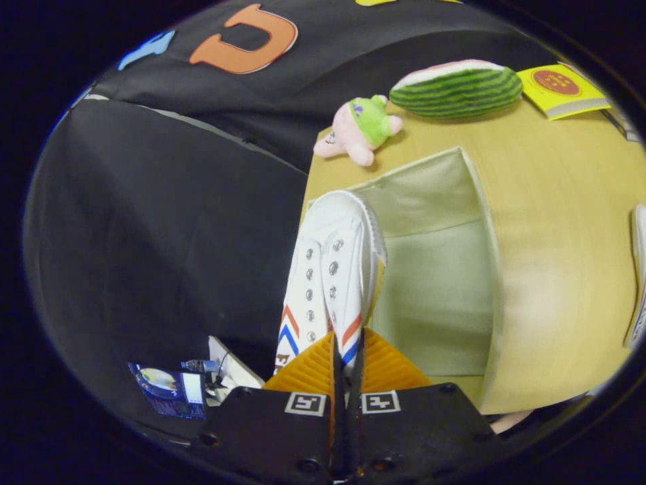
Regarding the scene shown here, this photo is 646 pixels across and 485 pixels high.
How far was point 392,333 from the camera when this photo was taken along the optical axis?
0.307m

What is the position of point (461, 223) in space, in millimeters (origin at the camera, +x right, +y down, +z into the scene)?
(212, -34, 285)

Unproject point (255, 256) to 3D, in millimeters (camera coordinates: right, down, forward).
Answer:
(-295, 71, 911)

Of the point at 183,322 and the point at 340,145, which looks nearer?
the point at 340,145

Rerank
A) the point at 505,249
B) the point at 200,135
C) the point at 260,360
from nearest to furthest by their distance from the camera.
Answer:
the point at 505,249 → the point at 200,135 → the point at 260,360

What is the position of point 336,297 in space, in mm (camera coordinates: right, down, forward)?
(8, 38, 129)

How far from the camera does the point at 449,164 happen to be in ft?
0.562

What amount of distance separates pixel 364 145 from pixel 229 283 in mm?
787

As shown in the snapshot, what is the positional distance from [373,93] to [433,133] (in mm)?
288

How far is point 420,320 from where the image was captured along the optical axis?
28.4 cm

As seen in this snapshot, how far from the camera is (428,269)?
30.5cm

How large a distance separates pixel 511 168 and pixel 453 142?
142 millimetres

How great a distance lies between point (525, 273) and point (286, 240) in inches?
35.80

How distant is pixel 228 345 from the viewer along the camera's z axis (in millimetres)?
838

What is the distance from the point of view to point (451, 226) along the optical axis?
0.299 metres

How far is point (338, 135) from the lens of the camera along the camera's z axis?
1.501 feet

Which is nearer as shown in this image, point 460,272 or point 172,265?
point 460,272

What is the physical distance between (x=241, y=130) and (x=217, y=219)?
1.338 feet

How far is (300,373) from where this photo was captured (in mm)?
89

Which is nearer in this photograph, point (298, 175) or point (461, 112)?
point (461, 112)

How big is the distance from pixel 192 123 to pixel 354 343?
935 millimetres

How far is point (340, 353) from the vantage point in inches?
4.30

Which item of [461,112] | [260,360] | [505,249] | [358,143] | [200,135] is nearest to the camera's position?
[505,249]
